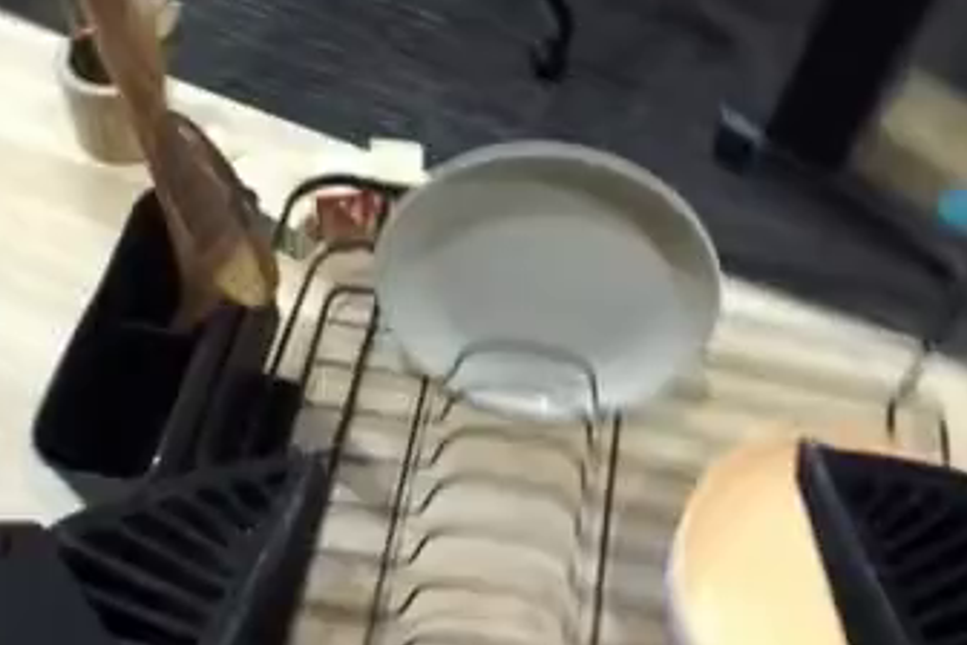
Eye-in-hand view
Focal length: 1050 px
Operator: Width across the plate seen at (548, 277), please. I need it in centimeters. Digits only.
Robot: 17.4
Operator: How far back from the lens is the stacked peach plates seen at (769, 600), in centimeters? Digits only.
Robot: 51.2
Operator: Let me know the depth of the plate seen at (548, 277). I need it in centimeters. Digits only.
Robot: 54.5
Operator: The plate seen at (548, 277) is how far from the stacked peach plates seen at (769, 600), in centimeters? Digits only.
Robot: 19.6
